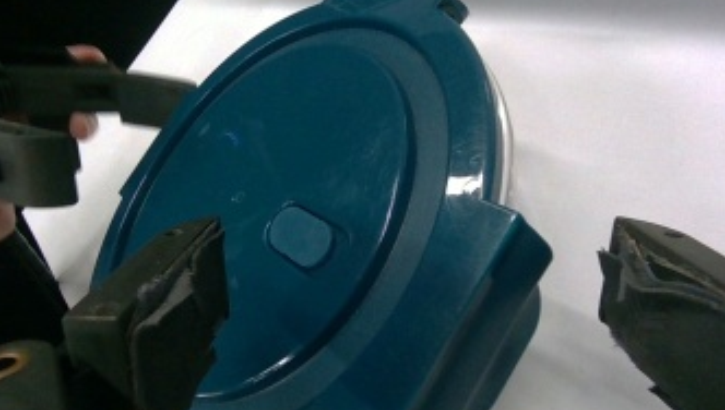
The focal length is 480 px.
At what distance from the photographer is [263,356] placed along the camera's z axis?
4.10 inches

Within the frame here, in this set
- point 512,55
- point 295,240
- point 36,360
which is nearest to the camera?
point 36,360

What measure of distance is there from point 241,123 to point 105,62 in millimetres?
116

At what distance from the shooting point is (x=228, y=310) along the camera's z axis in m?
0.09

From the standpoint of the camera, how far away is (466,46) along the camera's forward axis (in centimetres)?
11.1

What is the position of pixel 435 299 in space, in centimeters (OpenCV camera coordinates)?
(1.4, 1.8, 8.7)

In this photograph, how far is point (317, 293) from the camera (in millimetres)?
103

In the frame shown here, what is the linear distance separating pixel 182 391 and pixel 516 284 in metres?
0.06

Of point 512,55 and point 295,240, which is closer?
point 295,240

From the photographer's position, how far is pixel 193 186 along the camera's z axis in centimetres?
15.2

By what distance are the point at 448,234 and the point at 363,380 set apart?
32 mm

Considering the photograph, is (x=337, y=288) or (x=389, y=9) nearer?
(x=337, y=288)

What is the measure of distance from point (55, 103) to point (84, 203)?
0.607ft

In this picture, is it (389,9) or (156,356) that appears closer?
(156,356)

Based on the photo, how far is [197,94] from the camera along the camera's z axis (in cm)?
17.0

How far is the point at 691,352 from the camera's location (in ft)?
0.23

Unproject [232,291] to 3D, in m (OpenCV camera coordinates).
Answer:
(-0.029, 0.020, 0.107)

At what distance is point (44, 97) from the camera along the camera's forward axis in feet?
0.66

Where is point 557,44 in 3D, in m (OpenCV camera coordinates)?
(0.076, -0.063, 0.184)

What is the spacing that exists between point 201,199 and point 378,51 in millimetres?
68

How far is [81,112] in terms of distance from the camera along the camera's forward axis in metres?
0.21

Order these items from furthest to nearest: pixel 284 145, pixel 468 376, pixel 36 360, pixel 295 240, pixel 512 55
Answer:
pixel 512 55 > pixel 284 145 > pixel 295 240 > pixel 468 376 > pixel 36 360

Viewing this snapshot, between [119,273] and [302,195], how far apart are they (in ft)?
0.17
